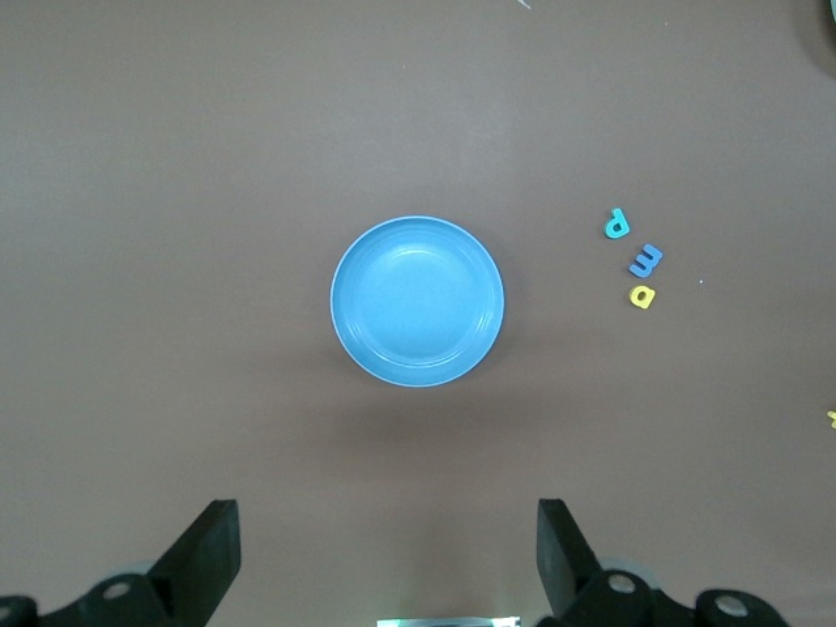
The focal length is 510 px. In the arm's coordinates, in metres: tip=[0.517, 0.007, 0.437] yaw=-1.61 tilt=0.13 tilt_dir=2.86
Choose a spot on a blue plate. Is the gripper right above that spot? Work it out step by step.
Blue plate: at (417, 302)
Spot straight below the gripper: (424, 291)
Gap right in the picture: about -0.009 m
Gap up in the picture: about -0.012 m
Picture right, in the arm's axes = (cos(yaw), sin(yaw)) = (cos(-1.61), sin(-1.61)) = (-0.039, -0.999)
Picture up, in the arm's axes = (-sin(yaw), cos(yaw)) = (0.999, -0.039)
Move = gap right * picture right + gap up * picture up = -0.009 * (-0.039, -0.999) + (-0.012) * (0.999, -0.039) = (-0.012, 0.009) m
Target = tip + move = (0.517, 0.007) + (-0.012, 0.009) = (0.505, 0.016) m
Distance to move = sqrt((-0.012)^2 + 0.009^2) = 0.015 m
Lined up (within 0.02 m)? 0.015 < 0.02, so yes
